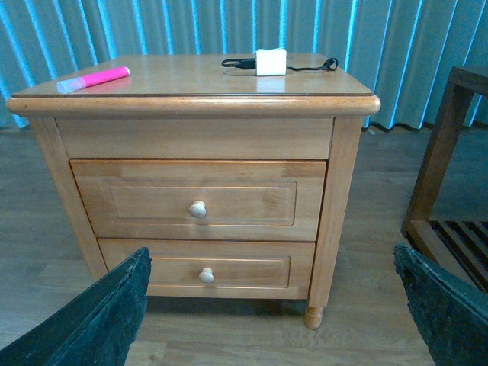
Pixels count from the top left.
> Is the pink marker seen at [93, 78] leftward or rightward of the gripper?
left
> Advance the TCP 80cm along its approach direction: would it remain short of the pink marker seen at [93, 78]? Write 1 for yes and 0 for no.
0
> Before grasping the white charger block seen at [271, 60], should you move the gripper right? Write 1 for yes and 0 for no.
1
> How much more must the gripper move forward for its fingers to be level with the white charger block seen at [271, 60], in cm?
41.9cm
